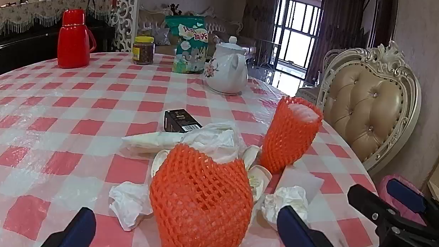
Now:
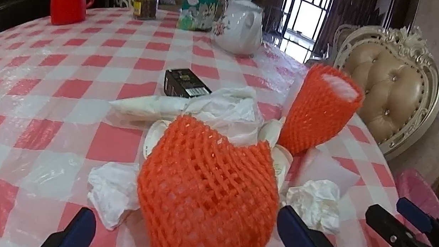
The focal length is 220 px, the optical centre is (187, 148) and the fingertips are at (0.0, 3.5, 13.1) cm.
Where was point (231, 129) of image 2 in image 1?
[216, 153]
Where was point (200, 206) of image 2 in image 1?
[193, 201]
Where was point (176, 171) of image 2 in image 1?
[176, 179]
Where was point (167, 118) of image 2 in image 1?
[168, 148]
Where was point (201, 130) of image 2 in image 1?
[192, 153]
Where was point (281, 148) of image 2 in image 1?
[261, 167]
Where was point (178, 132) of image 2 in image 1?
[177, 155]
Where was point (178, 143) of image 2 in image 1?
[177, 163]
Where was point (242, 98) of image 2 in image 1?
[223, 129]
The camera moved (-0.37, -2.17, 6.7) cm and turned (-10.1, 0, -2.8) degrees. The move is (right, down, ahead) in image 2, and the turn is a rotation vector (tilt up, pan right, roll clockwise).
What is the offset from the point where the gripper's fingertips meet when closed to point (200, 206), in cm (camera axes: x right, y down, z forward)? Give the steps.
Match in image 1: (193, 201)
Lens distortion: small
Corrected for the turn = (193, 201) rotated by (10.1, 0, 2.8) degrees = (191, 161)
Shift in y = 161 - 206 = -45 px
Pixels from centre = 161 - 148 = 13 px
Depth = (focal length * move down - pixels from centre * move ahead) / shift = (220 * (-2.17) - 13 * 6.7) / (-45) = (-477.4 - 87.1) / (-45) = -564.5 / (-45) = 12.5 cm
Right of the camera = (x - centre x) * depth / focal length = (200 - 187) * 12.5 / 220 = 0.7 cm
Down from the camera = (y - centre y) * depth / focal length = (206 - 148) * 12.5 / 220 = 3.3 cm
Offset = (right, down, depth) - fingertips = (0.7, 3.3, 12.5) - (0.0, 3.5, 13.1) = (0.7, -0.2, -0.6) cm
Between the fingers? yes
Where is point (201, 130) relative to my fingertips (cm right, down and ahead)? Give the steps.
Match in image 1: (192, 153)
Lens distortion: small
Corrected for the turn = (192, 153) rotated by (10.1, 0, 2.8) degrees = (193, 114)
Shift in y = 114 - 130 = -16 px
Pixels from centre = 114 - 148 = -34 px
Depth = (focal length * move down - pixels from centre * move ahead) / shift = (220 * (-2.17) - (-34) * 6.7) / (-16) = (-477.4 - (-227.8)) / (-16) = -249.6 / (-16) = 15.6 cm
Right of the camera = (x - centre x) * depth / focal length = (201 - 187) * 15.6 / 220 = 1.0 cm
Down from the camera = (y - centre y) * depth / focal length = (130 - 148) * 15.6 / 220 = -1.3 cm
Offset = (right, down, depth) - fingertips = (1.0, -1.3, 15.6) - (0.0, 3.5, 13.1) = (1.0, -4.8, 2.5) cm
Between the fingers? no
